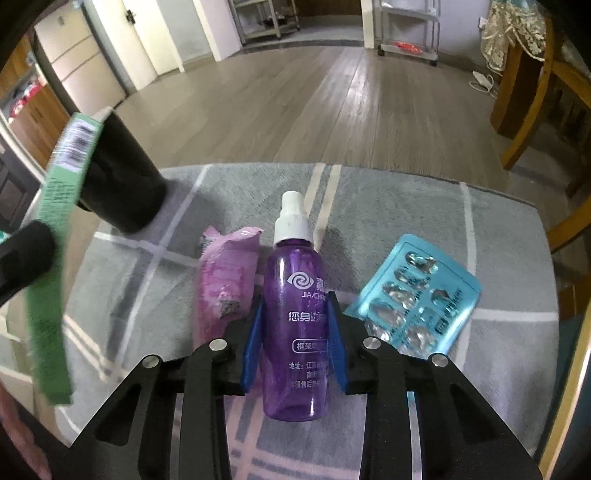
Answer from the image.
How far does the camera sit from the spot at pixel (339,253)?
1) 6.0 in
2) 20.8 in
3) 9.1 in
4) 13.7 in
1)
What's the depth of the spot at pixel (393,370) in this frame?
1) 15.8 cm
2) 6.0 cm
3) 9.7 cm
2)
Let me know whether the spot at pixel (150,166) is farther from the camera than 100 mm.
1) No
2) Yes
2)
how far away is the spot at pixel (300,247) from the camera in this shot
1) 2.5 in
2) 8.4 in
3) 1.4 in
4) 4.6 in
4)
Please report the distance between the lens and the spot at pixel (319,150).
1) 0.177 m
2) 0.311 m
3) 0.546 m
3)
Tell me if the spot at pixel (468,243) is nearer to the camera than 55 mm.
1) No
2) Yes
1)
